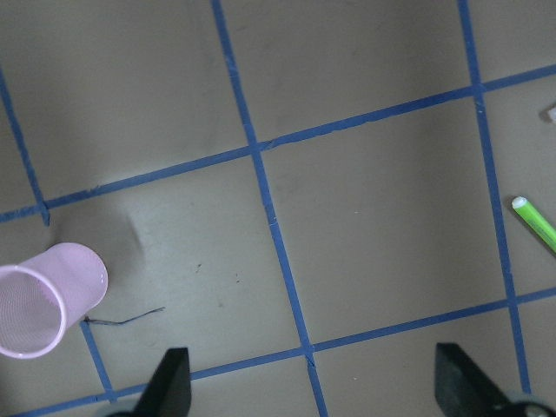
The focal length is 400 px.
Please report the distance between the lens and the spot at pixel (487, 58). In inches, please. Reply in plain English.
The spot at pixel (487, 58) has a depth from the camera of 16.1 inches.
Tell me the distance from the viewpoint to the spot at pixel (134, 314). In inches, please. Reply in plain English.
The depth of the spot at pixel (134, 314) is 18.6 inches.
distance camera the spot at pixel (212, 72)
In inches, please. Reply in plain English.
The distance from the camera to the spot at pixel (212, 72) is 16.6 inches.
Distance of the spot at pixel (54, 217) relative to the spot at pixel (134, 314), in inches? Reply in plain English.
The spot at pixel (134, 314) and the spot at pixel (54, 217) sit about 5.6 inches from each other.
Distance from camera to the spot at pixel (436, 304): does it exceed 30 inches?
no
